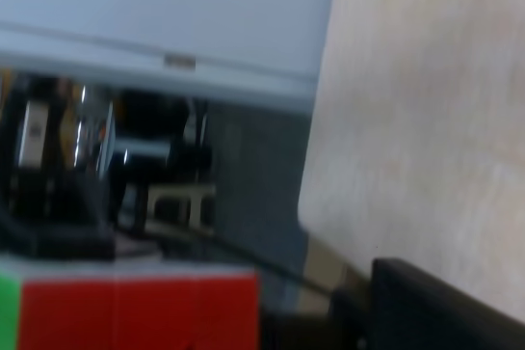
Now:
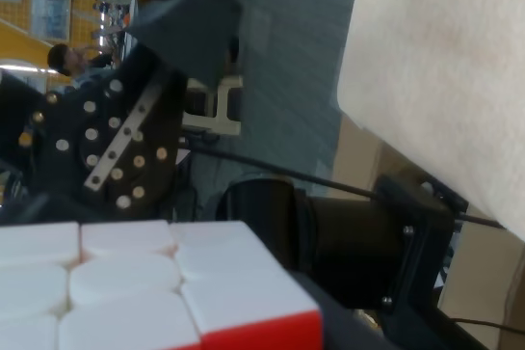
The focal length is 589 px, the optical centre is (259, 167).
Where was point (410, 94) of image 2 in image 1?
[362, 215]
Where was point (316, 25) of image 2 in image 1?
[284, 139]
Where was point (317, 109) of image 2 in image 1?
[287, 218]
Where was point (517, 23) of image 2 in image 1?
[446, 157]
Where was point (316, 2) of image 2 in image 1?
[284, 117]
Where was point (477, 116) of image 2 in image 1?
[418, 237]
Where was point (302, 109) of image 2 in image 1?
[273, 218]
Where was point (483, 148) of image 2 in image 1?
[425, 266]
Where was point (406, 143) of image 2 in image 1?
[360, 260]
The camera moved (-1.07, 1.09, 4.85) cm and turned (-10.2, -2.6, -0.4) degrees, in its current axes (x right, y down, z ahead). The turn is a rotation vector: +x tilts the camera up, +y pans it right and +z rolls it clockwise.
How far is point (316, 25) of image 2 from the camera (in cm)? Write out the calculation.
In image 1: (284, 139)
Lens distortion: small
Without the rotation = (284, 139) rotated by (10.2, 2.6, 0.4) degrees = (312, 32)
Shift in y = 32 - 25 = 7 px, too small to triangulate
Depth by eye ≈ 251.0 cm
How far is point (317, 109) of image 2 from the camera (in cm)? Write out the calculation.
In image 1: (287, 218)
Lens distortion: small
Without the rotation = (287, 218) rotated by (10.2, 2.6, 0.4) degrees = (314, 113)
Shift in y = 113 - 109 = 4 px, too small to triangulate
Depth by eye ≈ 250.2 cm
